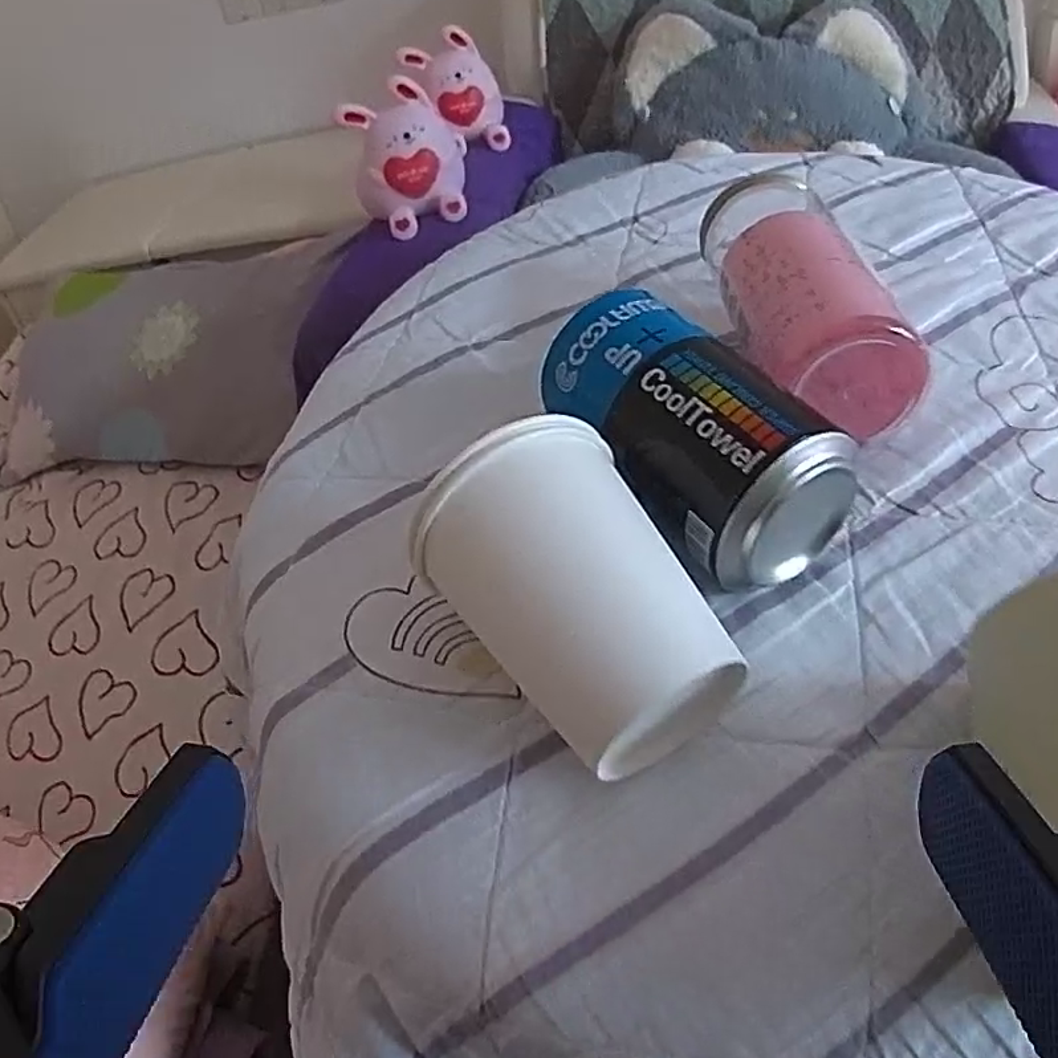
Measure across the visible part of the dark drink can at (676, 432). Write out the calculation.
Actual size ≈ 12.4 cm
Edge pixels: (553, 341), (827, 545)
Size in the image = √((827 − 553)² + (545 − 341)²) = 342 px
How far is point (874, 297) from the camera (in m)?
0.289
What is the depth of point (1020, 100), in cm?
91.2
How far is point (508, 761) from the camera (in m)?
0.245
